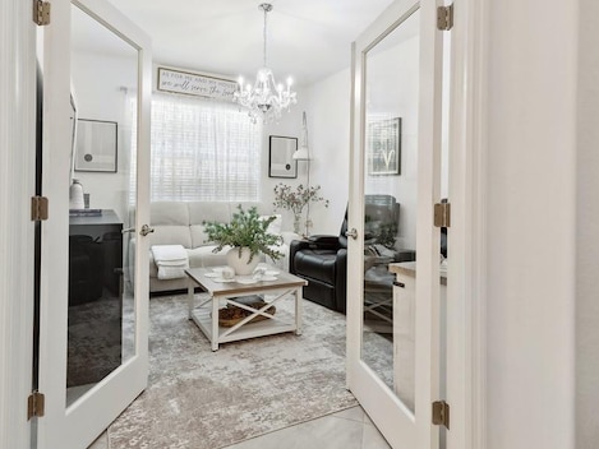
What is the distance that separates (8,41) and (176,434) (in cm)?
182

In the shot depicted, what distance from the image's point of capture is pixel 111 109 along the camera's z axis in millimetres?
1804

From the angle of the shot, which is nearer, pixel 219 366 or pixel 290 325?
pixel 219 366

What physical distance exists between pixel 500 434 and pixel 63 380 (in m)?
1.69

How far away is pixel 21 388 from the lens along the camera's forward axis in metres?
1.22

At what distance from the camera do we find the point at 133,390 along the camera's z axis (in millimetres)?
1898

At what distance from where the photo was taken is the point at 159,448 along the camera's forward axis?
5.22 feet

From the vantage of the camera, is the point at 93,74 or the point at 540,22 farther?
the point at 93,74

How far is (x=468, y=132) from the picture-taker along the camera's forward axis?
131 cm

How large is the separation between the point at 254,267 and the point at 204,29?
2543mm

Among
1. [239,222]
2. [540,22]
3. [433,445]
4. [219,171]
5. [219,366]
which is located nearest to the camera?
[540,22]

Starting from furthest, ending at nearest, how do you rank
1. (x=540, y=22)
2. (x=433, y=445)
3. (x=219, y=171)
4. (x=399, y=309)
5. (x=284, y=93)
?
(x=219, y=171), (x=284, y=93), (x=399, y=309), (x=433, y=445), (x=540, y=22)

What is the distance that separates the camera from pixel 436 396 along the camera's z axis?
1.47 metres

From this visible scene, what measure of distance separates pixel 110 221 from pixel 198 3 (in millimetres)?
2289

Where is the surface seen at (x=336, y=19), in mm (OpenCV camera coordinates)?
(338, -1987, 3364)

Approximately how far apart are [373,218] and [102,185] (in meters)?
1.49

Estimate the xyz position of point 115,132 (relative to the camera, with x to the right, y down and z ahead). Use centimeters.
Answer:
(-104, -52, 185)

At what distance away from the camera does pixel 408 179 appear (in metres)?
1.74

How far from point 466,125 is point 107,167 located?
1.73 metres

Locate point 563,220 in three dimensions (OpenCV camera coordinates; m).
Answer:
(0.75, -0.02, 1.10)

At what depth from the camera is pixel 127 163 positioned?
1899 mm

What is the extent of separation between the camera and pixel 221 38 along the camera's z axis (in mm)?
3771

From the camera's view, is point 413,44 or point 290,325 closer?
point 413,44
